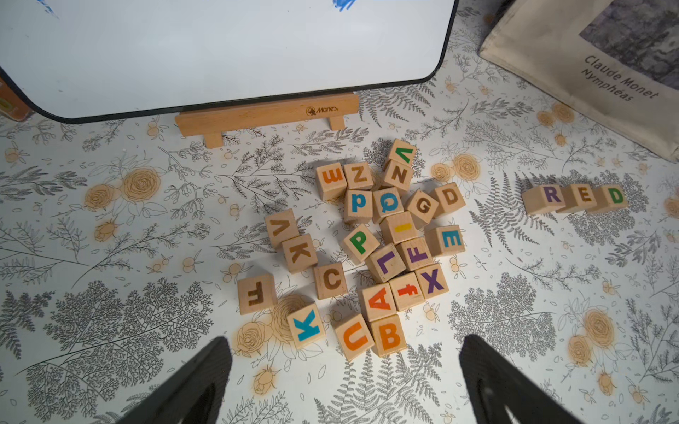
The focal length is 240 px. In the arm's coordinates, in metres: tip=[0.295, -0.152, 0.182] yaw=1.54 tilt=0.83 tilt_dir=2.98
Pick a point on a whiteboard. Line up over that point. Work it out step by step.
Whiteboard: at (97, 59)
Where the gripper would land: (322, 321)
Error right in the picture ~ -0.203 m
Error up in the picture ~ 0.200 m
Picture right, in the arm's axes = (cos(yaw), sin(yaw)) = (cos(1.54), sin(1.54)) = (0.031, 1.000)
Picture up, in the arm's axes = (-sin(yaw), cos(yaw)) = (-1.000, 0.031)
Move = error right * picture right + error up * picture up = -0.203 * (0.031, 1.000) + 0.200 * (-1.000, 0.031) = (-0.206, -0.197) m
New position = tip + move = (0.295, -0.152) + (-0.206, -0.197) = (0.089, -0.349) m
Length of the move = sqrt((-0.206)**2 + (-0.197)**2) = 0.285 m
Already lined up (within 0.02 m)? 0.285 >= 0.02, so no
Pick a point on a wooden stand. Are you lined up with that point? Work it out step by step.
Wooden stand: at (208, 122)
Where the gripper would land: (322, 321)
Error right in the picture ~ -0.124 m
Error up in the picture ~ 0.179 m
Picture right, in the arm's axes = (cos(yaw), sin(yaw)) = (cos(1.54), sin(1.54)) = (0.031, 1.000)
Picture up, in the arm's axes = (-sin(yaw), cos(yaw)) = (-1.000, 0.031)
Move = error right * picture right + error up * picture up = -0.124 * (0.031, 1.000) + 0.179 * (-1.000, 0.031) = (-0.183, -0.118) m
New position = tip + move = (0.295, -0.152) + (-0.183, -0.118) = (0.112, -0.270) m
Length of the move = sqrt((-0.183)**2 + (-0.118)**2) = 0.218 m
Lined up (within 0.02 m)? 0.218 >= 0.02, so no
